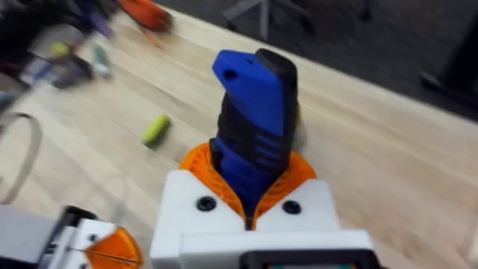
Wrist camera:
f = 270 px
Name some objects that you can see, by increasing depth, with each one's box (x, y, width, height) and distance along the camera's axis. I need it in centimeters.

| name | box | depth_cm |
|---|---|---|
| orange tool | [118, 0, 53, 46] | 83.6 |
| office chair base | [420, 72, 58, 38] | 159.5 |

